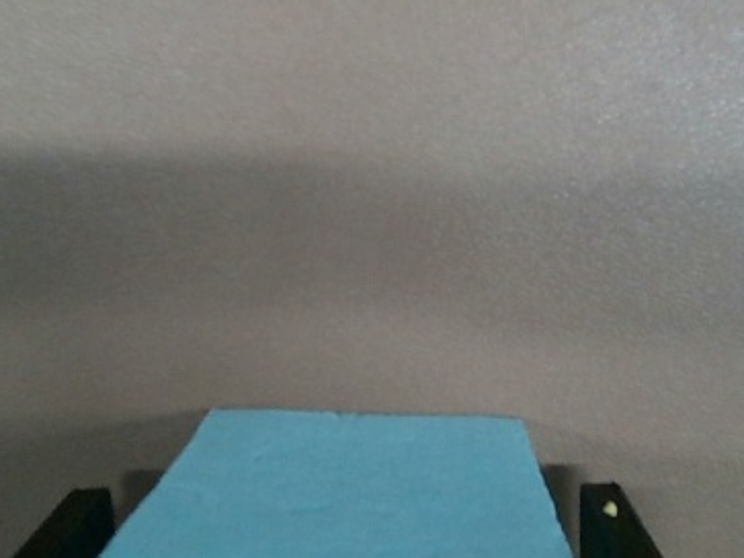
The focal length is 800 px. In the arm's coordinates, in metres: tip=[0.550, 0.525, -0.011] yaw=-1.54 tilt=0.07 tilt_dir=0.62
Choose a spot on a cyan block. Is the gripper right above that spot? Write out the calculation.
Cyan block: at (347, 536)
Going straight down, the gripper lands at: (350, 497)
Offset right in the image ~ 0.005 m
Offset up in the image ~ 0.018 m, after correcting for the viewing angle (in raw pixels, the point is below the landing spot)
Image right, in the arm's axes = (cos(yaw), sin(yaw)) = (cos(-1.54), sin(-1.54)) = (0.031, -1.000)
Image up, in the arm's axes = (-sin(yaw), cos(yaw)) = (1.000, 0.031)
Move = offset right * image right + offset up * image up = 0.005 * (0.031, -1.000) + 0.018 * (1.000, 0.031) = (0.018, -0.004) m
New position = tip + move = (0.550, 0.525) + (0.018, -0.004) = (0.568, 0.521) m
Distance to move = sqrt(0.018**2 + (-0.004)**2) = 0.018 m
Lined up (within 0.02 m)? 0.018 < 0.02, so yes
